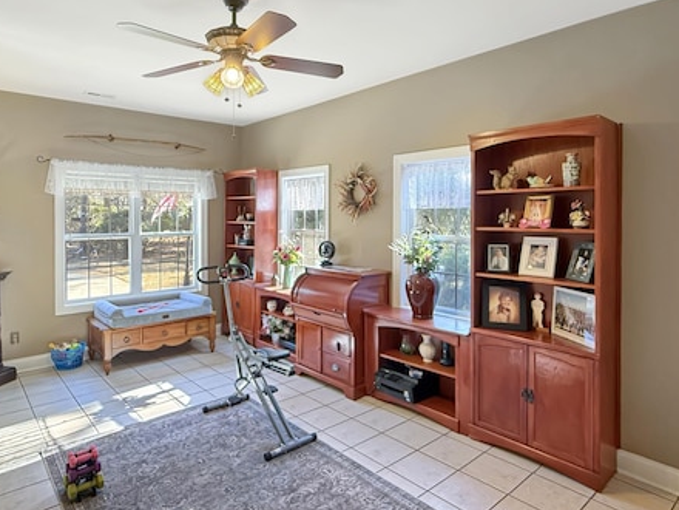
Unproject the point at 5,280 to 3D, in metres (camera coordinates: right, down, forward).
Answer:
(-3.36, 0.26, 4.44)

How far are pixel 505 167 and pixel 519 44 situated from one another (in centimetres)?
86

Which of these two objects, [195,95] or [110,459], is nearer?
[110,459]

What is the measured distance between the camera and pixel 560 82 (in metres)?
3.14

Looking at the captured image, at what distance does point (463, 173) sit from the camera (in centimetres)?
385

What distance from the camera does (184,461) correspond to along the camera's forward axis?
2850 millimetres

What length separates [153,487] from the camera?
8.37ft

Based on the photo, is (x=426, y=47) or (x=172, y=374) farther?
(x=172, y=374)

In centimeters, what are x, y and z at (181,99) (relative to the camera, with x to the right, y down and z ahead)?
(-168, -163, 484)

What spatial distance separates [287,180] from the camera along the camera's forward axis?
5479mm

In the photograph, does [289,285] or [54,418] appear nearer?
[54,418]

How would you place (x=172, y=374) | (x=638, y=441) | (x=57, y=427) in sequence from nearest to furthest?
(x=638, y=441) < (x=57, y=427) < (x=172, y=374)

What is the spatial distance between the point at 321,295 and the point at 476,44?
2333 mm

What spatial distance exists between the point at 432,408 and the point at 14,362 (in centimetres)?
414

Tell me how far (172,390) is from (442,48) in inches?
144

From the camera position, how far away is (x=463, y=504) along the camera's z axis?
8.01ft

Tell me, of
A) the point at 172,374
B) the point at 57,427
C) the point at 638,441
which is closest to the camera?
the point at 638,441

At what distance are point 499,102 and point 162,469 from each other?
3.42m

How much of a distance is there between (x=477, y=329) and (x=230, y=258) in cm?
373

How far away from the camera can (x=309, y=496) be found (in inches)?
97.9

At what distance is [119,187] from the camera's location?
5187 mm

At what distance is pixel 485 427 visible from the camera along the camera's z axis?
3.13 meters

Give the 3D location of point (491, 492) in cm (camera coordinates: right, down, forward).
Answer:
(86, 135, 257)
